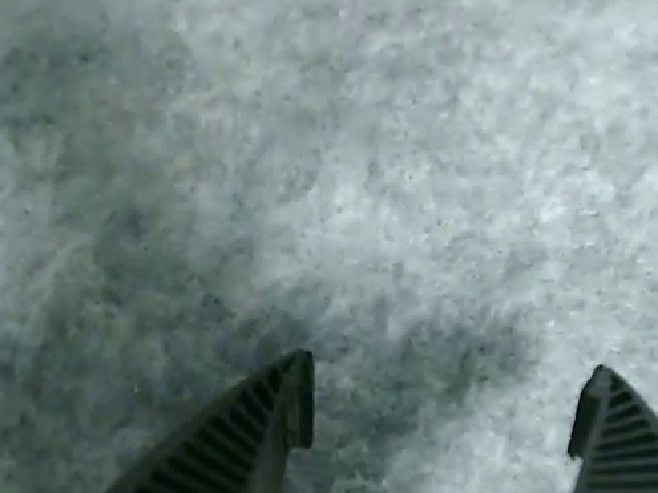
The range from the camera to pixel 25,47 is 15.8 centimetres.
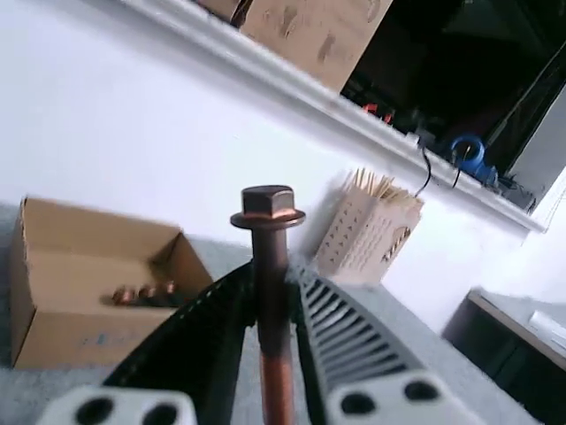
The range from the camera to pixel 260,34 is 51.9 centimetres.
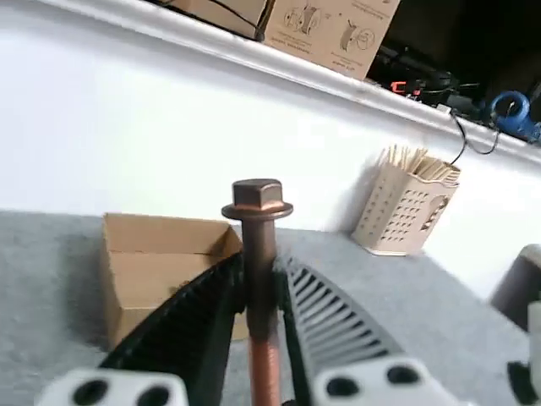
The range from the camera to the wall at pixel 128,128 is 46.4 centimetres.
